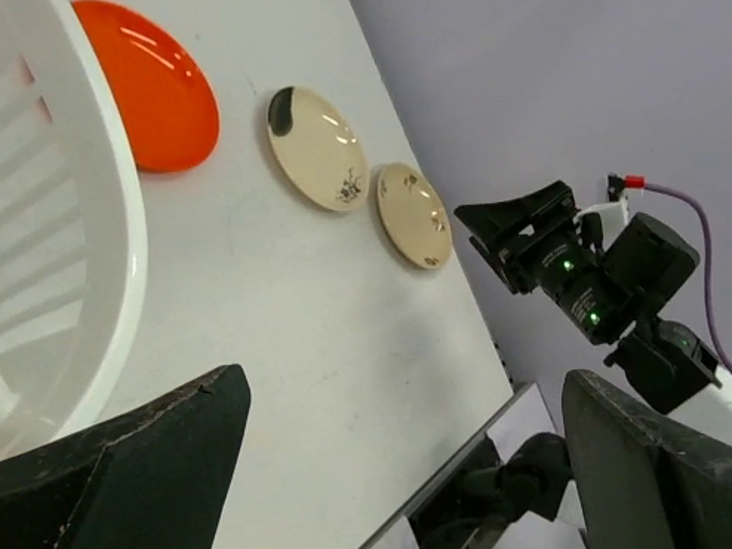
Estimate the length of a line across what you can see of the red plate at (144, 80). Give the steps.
True size ≈ 14.7 cm
Opposite edges: (125, 6), (191, 168)
Size in pixels = √((191 - 125)² + (168 - 6)²) = 175 px
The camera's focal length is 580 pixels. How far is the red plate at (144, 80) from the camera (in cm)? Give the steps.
Depth = focal length × true size / size in pixels = 580 × 14.7 / 175 = 48.7 cm
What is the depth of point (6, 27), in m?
0.289
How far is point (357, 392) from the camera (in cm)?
60.5
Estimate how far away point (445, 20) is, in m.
0.839
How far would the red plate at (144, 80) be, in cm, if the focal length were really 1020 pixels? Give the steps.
Depth = focal length × true size / size in pixels = 1020 × 14.7 / 175 = 85.7 cm
